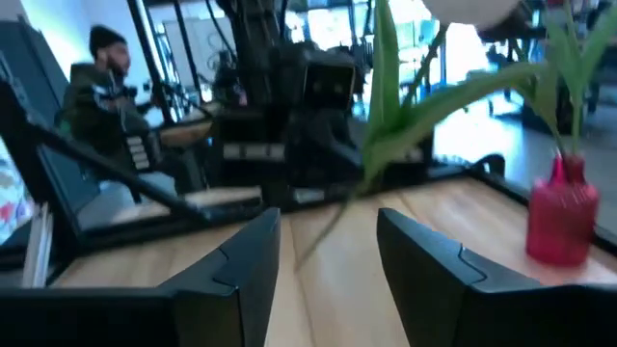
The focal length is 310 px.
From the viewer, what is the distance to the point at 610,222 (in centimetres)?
167.8

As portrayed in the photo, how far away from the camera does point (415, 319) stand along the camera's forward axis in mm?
80

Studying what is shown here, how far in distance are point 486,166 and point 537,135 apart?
308.2 centimetres

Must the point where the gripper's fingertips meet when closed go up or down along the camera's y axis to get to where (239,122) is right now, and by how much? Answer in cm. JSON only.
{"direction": "up", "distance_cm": 5.4}

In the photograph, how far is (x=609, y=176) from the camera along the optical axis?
2103 millimetres

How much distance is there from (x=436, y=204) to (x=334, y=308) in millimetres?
268

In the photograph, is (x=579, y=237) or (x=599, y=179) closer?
(x=579, y=237)

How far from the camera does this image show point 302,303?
0.359 metres

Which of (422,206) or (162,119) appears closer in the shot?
(422,206)

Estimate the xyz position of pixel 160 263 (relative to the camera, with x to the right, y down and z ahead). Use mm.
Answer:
(-226, 144, 482)

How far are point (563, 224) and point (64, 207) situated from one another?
0.690 metres

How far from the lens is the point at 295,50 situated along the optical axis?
0.289 metres

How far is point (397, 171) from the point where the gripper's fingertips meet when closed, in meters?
0.204

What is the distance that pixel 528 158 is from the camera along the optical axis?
2552mm

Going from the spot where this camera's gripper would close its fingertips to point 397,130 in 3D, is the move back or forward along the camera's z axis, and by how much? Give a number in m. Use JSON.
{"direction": "forward", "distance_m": 0.043}

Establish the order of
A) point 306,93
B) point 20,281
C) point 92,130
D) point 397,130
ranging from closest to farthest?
point 397,130
point 306,93
point 20,281
point 92,130

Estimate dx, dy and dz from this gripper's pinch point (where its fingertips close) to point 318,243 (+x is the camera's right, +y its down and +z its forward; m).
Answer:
(0.007, 0.089, 0.353)

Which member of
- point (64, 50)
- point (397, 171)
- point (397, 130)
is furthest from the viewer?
point (64, 50)

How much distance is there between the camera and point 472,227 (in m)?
0.441

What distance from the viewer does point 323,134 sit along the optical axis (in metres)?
0.222

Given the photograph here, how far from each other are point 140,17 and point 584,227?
1775mm

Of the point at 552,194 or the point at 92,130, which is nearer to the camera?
the point at 552,194

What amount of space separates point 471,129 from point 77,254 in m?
3.709

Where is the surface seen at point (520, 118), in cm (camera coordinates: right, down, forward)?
(227.7, -55.8, 332.1)

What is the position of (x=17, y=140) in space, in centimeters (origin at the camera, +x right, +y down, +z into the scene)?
(-42.6, -4.4, 45.8)

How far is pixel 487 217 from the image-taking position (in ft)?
1.502

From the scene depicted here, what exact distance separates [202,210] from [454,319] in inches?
20.91
